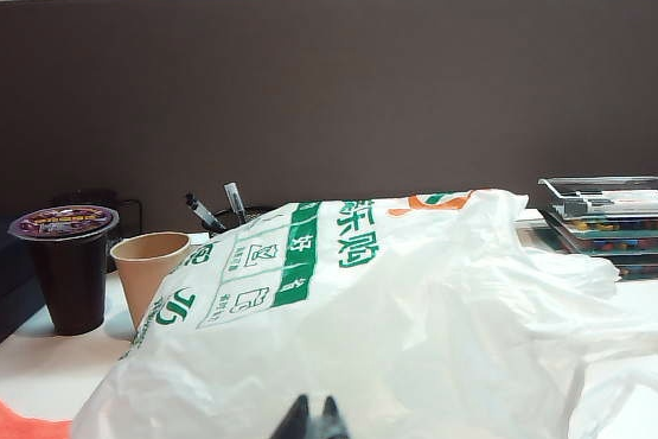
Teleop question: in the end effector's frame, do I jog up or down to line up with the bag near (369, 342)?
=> Go down.
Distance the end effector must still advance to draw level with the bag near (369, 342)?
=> I'd say 6.0 in.
